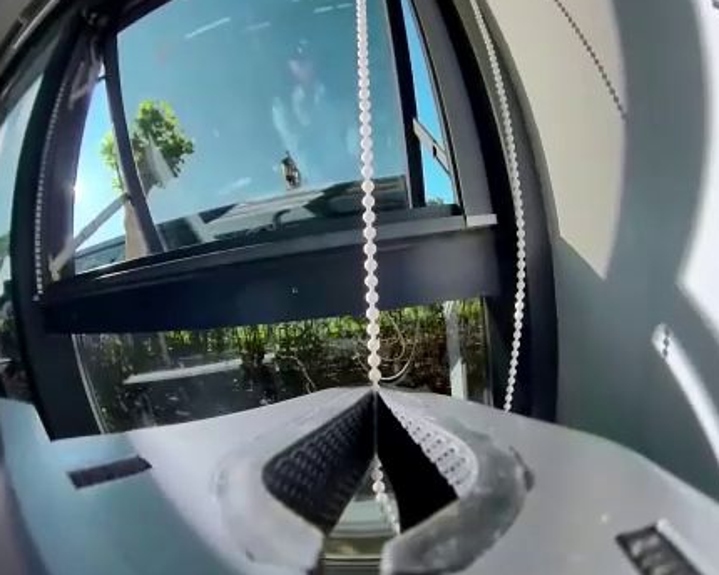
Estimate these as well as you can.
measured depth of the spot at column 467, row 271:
24.8 centimetres
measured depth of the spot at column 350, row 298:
26.4 centimetres
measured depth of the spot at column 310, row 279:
26.5 centimetres
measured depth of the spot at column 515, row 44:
15.1 centimetres
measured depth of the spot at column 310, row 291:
26.7 centimetres
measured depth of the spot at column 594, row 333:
15.5 centimetres
